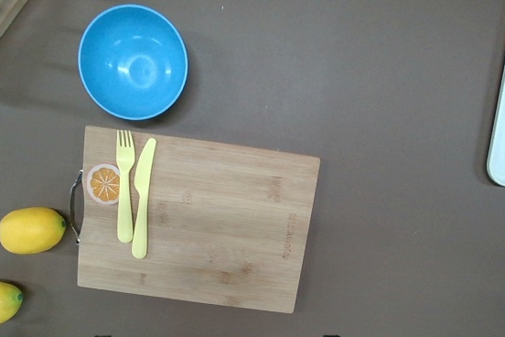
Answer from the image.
[request] Identify the smaller object in real life: the blue bowl at (x=133, y=53) or the orange at (x=102, y=177).
[reply] The orange
[request] On screen, must the blue bowl at (x=133, y=53) move down or up to reach the bamboo cutting board at (x=231, y=207)?
[reply] Down
[request] Take the orange at (x=102, y=177) as the reference point: in the frame, is the blue bowl at (x=133, y=53) up or down from it?
[reply] Up
[request] For the orange at (x=102, y=177) to end up at the bamboo cutting board at (x=231, y=207), does it shift right or left?
[reply] Right
[request] Toward the bamboo cutting board at (x=231, y=207): must the blue bowl at (x=133, y=53) shift left or right in the frame?
[reply] Right
